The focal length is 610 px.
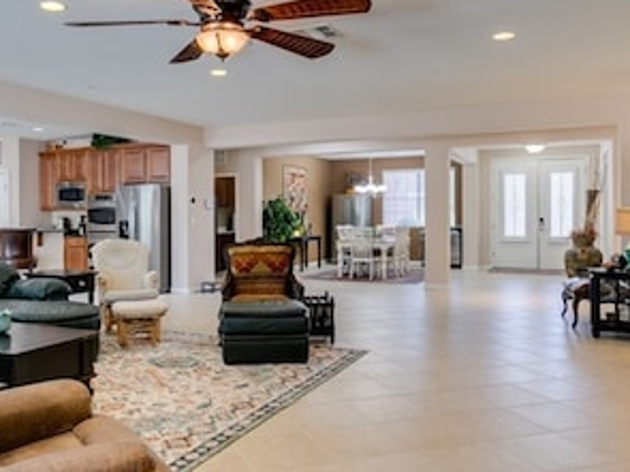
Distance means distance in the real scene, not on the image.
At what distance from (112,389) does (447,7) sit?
11.1 ft

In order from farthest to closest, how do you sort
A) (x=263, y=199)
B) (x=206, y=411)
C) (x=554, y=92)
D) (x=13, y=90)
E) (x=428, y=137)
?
(x=263, y=199), (x=428, y=137), (x=554, y=92), (x=13, y=90), (x=206, y=411)

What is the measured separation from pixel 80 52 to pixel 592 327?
540 cm

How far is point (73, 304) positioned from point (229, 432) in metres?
2.08

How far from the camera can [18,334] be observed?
3.75 metres

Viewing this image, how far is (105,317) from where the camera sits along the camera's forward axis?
606 centimetres

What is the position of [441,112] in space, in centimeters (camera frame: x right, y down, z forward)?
(159, -161, 799)

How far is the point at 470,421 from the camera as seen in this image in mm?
3736

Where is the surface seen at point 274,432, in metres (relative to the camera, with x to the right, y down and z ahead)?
(-0.24, 1.10, 3.47)

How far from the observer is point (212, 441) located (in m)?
3.31

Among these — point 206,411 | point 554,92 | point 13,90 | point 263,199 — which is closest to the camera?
point 206,411

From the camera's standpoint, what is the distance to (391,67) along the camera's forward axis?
5.53 m

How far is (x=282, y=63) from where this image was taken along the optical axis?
17.2 feet

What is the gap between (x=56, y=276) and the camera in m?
5.86

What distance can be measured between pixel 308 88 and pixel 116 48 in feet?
7.70

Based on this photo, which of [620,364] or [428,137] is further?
[428,137]

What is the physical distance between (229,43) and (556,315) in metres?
5.78

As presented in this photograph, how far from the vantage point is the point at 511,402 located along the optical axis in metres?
4.12

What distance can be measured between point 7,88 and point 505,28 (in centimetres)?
457

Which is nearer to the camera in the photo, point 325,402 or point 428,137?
point 325,402

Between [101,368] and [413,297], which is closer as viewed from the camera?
[101,368]

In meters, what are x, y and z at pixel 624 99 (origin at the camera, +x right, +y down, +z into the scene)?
(3.44, -1.55, 7.16)

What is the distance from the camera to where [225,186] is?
1132 centimetres
